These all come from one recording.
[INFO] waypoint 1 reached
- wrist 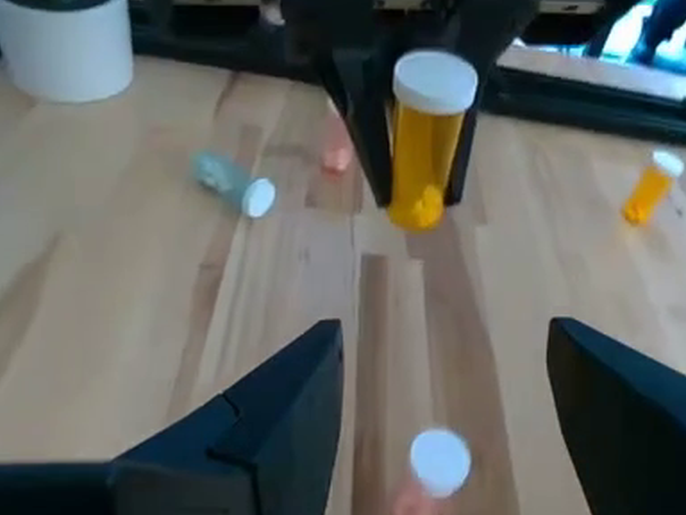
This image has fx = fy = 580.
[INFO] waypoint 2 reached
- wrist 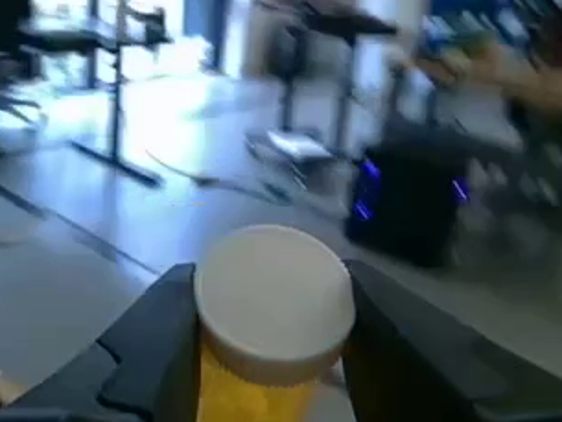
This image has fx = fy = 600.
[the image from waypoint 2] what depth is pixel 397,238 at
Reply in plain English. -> The camera is 111.1 inches from pixel 397,238.
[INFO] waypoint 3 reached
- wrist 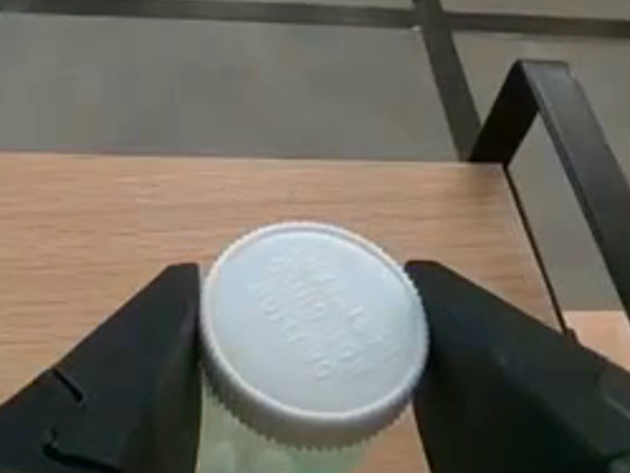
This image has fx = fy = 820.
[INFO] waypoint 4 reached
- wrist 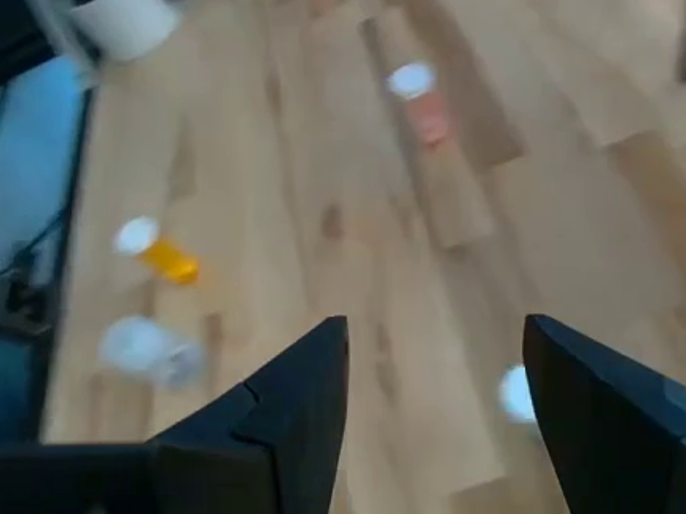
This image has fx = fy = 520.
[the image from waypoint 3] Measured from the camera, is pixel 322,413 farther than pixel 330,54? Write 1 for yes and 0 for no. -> 0
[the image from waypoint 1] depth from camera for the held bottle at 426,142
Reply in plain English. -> The held bottle at 426,142 sits about 7.2 inches away.
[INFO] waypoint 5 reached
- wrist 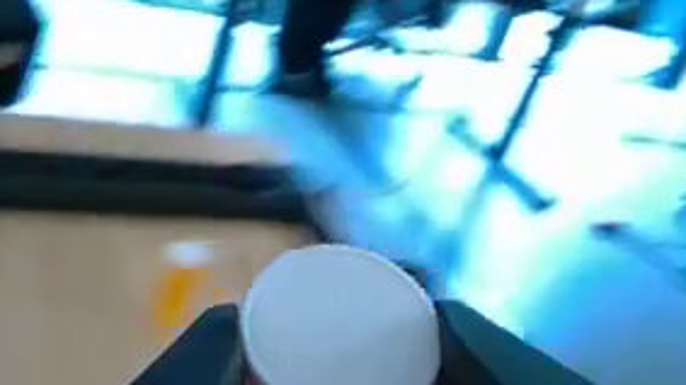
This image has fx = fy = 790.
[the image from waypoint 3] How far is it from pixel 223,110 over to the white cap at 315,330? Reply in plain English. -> I'd say 59.9 inches.
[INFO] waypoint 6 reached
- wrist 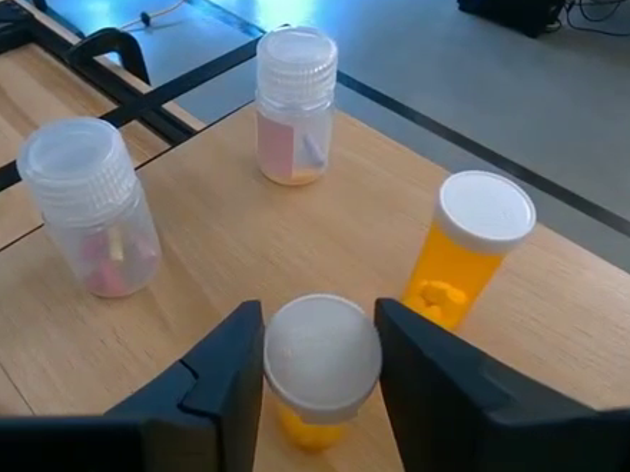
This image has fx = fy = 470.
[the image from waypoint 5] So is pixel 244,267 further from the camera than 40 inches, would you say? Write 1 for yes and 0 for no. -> 0
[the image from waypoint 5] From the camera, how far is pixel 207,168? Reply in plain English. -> Looks like 29.4 inches.
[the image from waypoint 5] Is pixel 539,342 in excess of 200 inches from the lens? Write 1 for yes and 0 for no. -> 0
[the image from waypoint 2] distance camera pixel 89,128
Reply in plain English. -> That's 148.8 inches.
